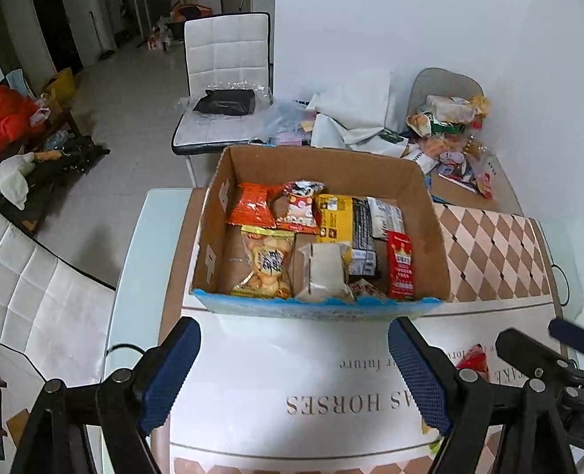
printed white cloth pixel	(291, 368)
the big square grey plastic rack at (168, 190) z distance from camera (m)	not in frame
